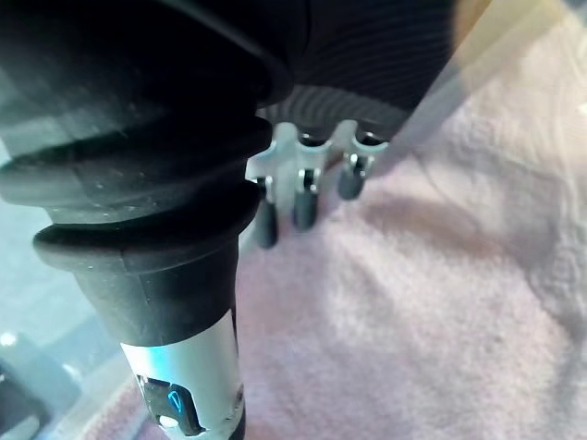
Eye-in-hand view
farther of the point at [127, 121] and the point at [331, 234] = The point at [331, 234]
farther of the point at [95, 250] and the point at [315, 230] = The point at [315, 230]
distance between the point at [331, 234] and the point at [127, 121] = 15.7 centimetres
